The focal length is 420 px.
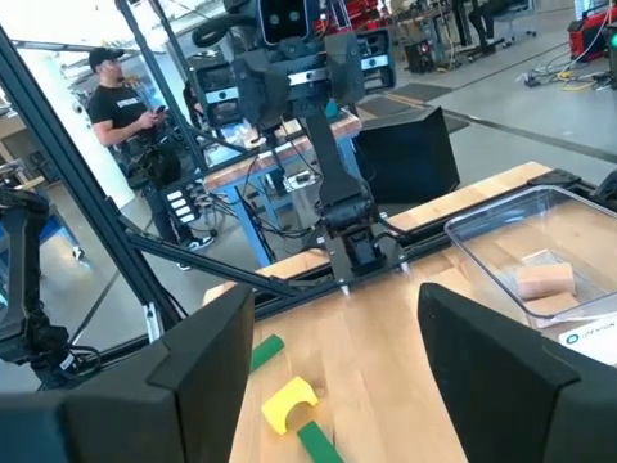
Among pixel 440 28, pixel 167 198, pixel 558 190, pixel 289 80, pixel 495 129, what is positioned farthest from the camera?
pixel 440 28

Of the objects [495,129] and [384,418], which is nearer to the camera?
[384,418]

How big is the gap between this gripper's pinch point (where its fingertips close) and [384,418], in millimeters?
398

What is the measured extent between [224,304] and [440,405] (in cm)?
42.3

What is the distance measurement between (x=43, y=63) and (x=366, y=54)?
5179mm

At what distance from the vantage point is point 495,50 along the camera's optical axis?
18.324 ft

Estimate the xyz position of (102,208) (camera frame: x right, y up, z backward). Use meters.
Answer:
(-0.313, 0.035, -0.623)

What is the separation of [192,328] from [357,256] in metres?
0.63

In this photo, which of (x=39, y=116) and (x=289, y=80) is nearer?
(x=289, y=80)

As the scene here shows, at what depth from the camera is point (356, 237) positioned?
69.8 cm

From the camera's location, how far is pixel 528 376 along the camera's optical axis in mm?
64

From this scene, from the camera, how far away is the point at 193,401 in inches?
2.46

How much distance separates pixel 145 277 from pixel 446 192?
2.21 meters

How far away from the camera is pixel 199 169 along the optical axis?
205.4cm

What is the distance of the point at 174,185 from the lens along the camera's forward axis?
195.4cm

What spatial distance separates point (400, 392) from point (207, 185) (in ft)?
5.07

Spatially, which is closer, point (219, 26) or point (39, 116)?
point (219, 26)

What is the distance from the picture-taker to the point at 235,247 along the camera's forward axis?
3.05 m

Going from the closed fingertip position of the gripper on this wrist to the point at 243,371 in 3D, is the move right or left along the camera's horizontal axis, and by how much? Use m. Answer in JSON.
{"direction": "left", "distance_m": 0.024}

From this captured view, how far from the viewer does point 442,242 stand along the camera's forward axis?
69.6 centimetres

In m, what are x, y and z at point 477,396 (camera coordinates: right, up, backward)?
(0.032, -0.032, -0.079)

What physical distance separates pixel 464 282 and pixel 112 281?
134.12 inches

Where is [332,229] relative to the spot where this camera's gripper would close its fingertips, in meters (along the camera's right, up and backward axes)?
(0.030, 0.021, -0.584)

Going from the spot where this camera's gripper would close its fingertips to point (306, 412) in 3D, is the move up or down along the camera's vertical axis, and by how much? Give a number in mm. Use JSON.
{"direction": "down", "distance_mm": 200}

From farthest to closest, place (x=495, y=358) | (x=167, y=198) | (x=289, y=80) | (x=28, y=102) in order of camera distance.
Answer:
1. (x=167, y=198)
2. (x=28, y=102)
3. (x=289, y=80)
4. (x=495, y=358)

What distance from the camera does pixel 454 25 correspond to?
5.37 metres

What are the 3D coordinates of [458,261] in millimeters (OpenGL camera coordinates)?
(235, -47, -650)
